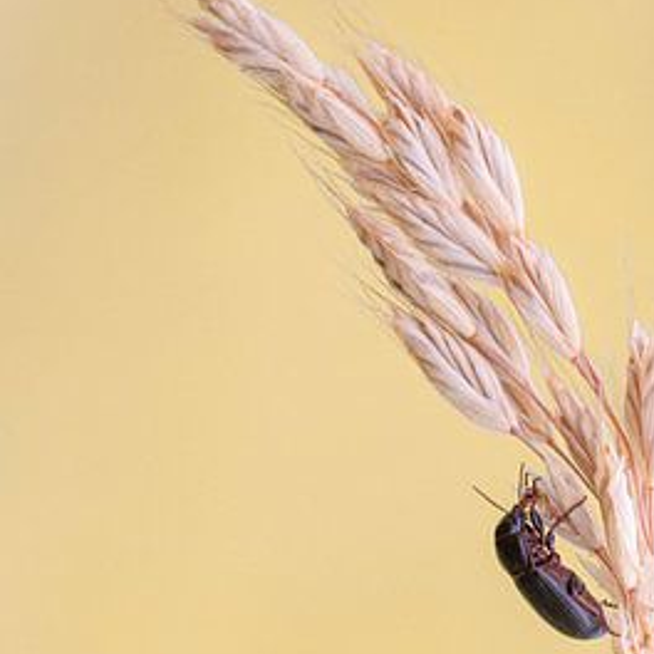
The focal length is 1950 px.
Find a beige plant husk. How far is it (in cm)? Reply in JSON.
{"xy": [509, 385], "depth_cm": 10.9}
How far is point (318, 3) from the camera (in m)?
0.148
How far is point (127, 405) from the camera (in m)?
0.153
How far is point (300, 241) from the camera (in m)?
0.151
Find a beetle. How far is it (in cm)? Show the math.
Location: (546, 568)
Edges: (479, 489), (585, 637)
Span in the image = √((585 − 479)² + (637 − 489)²) = 182 px
Physical span ≈ 1.2 cm
Distance from the camera = focal length × physical span ÷ span in the image = 1950 × 1.2 ÷ 182 = 12.9 cm
